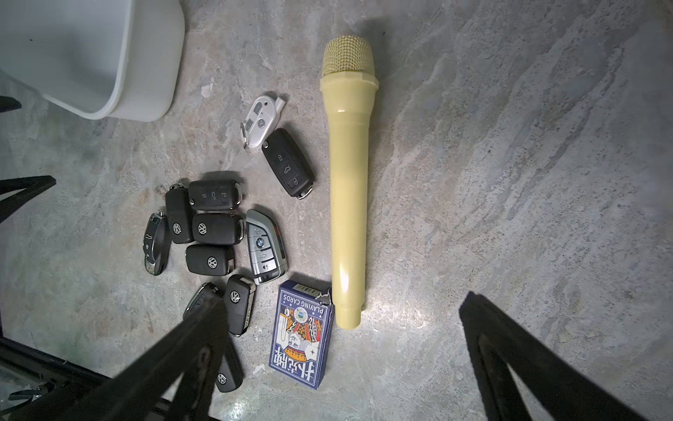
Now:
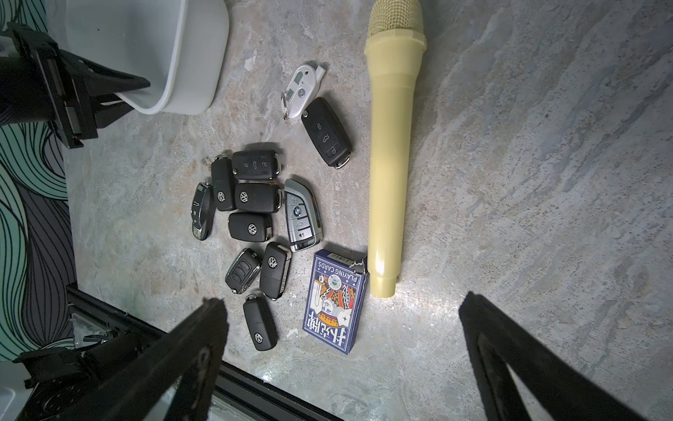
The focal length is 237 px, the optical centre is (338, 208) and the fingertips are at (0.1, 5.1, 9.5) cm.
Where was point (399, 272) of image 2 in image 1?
[364, 299]
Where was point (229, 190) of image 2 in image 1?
[185, 221]
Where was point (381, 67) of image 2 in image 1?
[335, 105]
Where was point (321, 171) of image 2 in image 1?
[284, 200]
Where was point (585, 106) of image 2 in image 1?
[520, 144]
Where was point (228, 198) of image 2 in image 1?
[185, 230]
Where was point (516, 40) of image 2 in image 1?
[460, 83]
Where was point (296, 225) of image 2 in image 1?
[260, 257]
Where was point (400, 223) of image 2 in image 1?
[362, 250]
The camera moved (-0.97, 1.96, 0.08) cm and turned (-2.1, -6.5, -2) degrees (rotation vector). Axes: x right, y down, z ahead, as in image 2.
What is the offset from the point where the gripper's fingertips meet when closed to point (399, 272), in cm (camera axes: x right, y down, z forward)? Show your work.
In image 1: (364, 299)
Lens distortion: small
With the camera's turn undone = (364, 299) rotated by (2.1, 6.5, 2) degrees = (388, 292)
Shift in y = 292 − 272 = 20 px
Pixels from centre = 292 − 208 = 84 px
Depth = (focal length × move down − pixels from centre × move ahead) / shift = (237 × 1.96 − 84 × 0.08) / 20 = (464.52 − 6.72) / 20 = 457.8 / 20 = 22.9 cm
Right of the camera ≈ 5.9 cm
Down from the camera ≈ 5.7 cm
Offset = (right, down, depth) − fingertips = (5.9, 5.7, 22.9) − (0.1, 5.1, 9.5) = (5.8, 0.6, 13.4) cm
Between the fingers? no
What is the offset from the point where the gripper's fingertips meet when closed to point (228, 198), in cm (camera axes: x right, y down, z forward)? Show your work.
In image 1: (185, 230)
Lens distortion: small, but non-square pixels can throw off triangulation
Depth by eye ≈ 29.8 cm
Right of the camera = (x − centre x) × depth / focal length = (228 − 338) × 29.8 / 237 = -13.8 cm
Down from the camera = (y − centre y) × depth / focal length = (198 − 208) × 29.8 / 237 = -1.3 cm
Offset = (right, down, depth) − fingertips = (-13.8, -1.3, 29.8) − (0.1, 5.1, 9.5) = (-13.9, -6.4, 20.3) cm
Between the fingers? no
